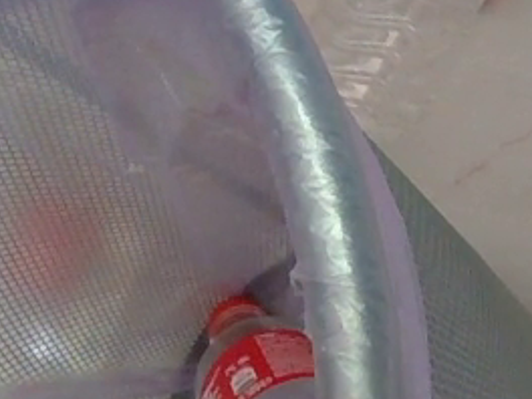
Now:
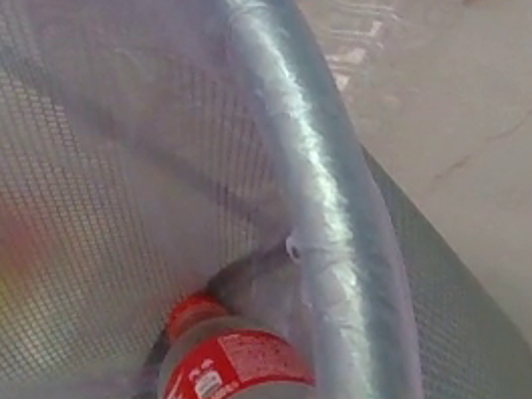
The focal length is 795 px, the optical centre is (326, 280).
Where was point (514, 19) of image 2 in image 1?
[529, 26]
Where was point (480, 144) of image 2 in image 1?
[497, 148]
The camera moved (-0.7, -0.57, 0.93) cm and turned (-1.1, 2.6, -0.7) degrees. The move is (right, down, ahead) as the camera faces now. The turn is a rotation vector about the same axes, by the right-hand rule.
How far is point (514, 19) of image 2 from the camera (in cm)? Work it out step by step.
Same point in image 1: (529, 26)
Lens distortion: small
With the camera's turn undone = (529, 26) rotated by (1.1, -2.6, 0.7) degrees = (495, 14)
Shift in x = 495 - 514 = -19 px
Pixels from centre = 495 - 326 = 169 px
Depth = (focal length * move right - pixels from centre * move ahead) / shift = (795 * (-0.7) - 169 * 0.93) / (-19) = (-556.5 - 157.17) / (-19) = -713.67 / (-19) = 37.6 cm
